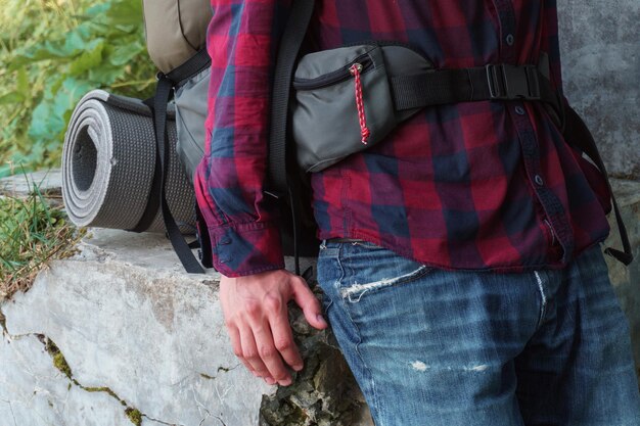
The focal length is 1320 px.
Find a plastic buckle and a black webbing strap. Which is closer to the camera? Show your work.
Plastic buckle: at (512, 82), depth ≈ 184.5 cm
Black webbing strap: at (164, 159), depth ≈ 233.6 cm
Compare the depths: 184.5 < 233.6
Closer to the camera: plastic buckle
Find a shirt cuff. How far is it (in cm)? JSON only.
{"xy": [245, 248], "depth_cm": 187.4}
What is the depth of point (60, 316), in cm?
264.5
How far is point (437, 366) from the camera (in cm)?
181.8
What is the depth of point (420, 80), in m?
1.81
